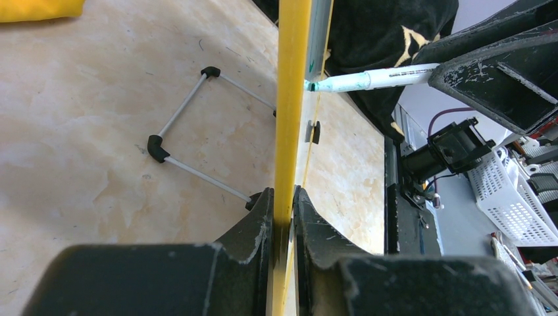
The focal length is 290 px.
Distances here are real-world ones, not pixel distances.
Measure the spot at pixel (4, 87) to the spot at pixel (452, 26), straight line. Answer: Around 82.5 cm.
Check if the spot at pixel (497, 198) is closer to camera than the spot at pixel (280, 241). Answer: No.
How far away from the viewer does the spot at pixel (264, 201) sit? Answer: Around 13.0 cm.
